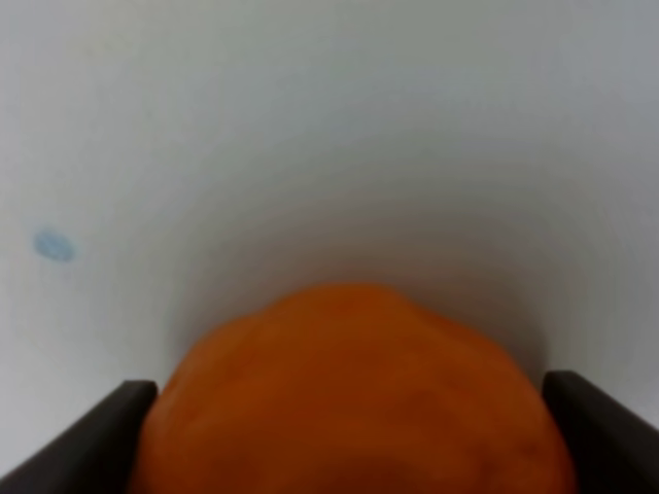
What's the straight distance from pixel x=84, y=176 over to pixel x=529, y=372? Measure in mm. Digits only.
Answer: 98
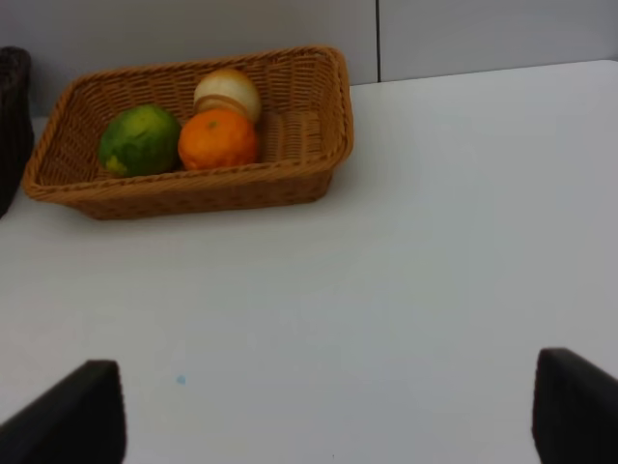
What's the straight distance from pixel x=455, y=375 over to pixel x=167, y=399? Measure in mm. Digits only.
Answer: 205
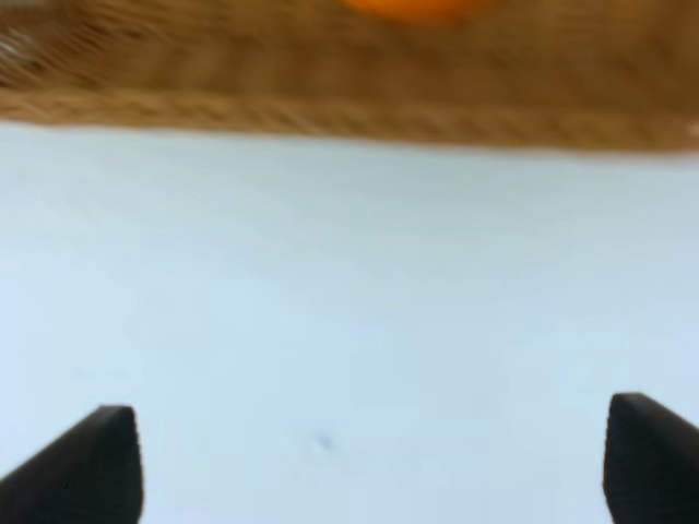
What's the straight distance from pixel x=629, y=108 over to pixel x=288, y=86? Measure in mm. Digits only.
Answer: 115
